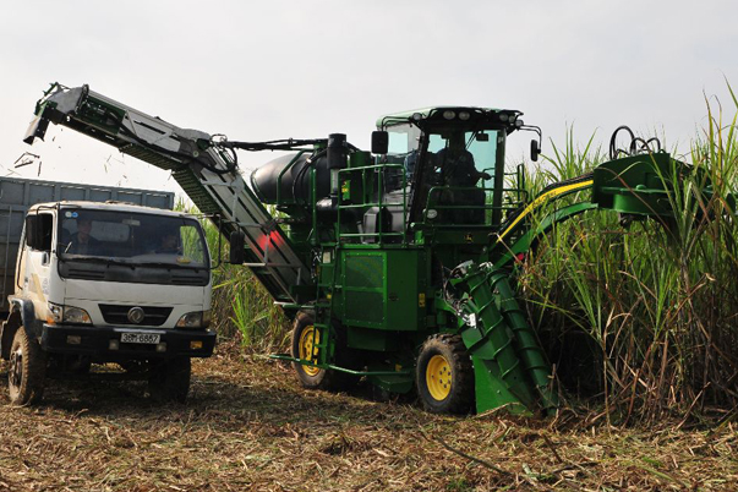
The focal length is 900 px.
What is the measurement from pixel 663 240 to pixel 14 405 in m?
6.47

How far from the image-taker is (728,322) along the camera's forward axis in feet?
22.7

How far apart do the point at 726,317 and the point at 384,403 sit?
4349mm

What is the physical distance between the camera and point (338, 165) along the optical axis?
10.9 meters

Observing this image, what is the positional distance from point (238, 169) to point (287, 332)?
280cm

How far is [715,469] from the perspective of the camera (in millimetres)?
5959

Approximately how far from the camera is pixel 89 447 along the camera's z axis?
23.4 feet

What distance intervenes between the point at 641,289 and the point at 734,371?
0.93 metres

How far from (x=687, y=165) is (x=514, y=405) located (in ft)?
8.39

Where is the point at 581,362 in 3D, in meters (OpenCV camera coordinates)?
(2.06, 1.13, 8.82)

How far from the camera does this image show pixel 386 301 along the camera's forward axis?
31.8ft

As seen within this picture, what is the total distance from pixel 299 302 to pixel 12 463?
557 cm

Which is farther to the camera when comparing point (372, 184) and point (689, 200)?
point (372, 184)

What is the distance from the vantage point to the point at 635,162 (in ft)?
24.9

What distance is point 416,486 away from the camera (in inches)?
235

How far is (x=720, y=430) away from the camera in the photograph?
6643mm

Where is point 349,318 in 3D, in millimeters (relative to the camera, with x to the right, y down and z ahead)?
(-229, 849, 10527)

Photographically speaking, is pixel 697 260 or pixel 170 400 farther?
pixel 170 400

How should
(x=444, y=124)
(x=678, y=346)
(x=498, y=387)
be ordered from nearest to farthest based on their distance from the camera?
(x=678, y=346), (x=498, y=387), (x=444, y=124)

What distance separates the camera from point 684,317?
22.8ft

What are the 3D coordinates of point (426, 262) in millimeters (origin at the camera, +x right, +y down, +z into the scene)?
(617, 177, 9711)

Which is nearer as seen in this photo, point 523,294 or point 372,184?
point 523,294

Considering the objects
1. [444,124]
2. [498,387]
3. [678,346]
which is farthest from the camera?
[444,124]
